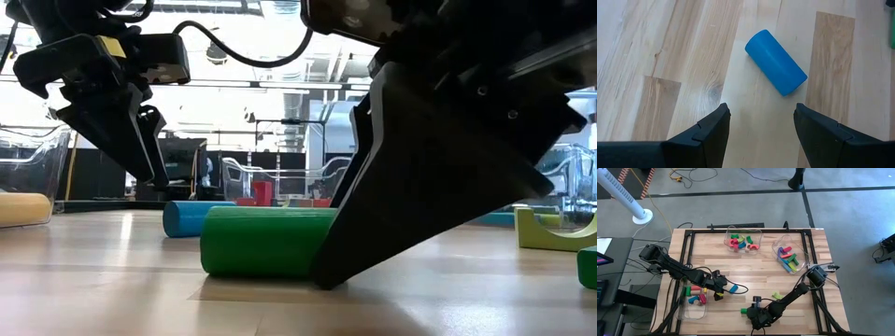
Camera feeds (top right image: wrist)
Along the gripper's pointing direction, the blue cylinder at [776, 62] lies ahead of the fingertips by 3.8 centimetres.
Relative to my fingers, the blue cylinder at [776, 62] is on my right.
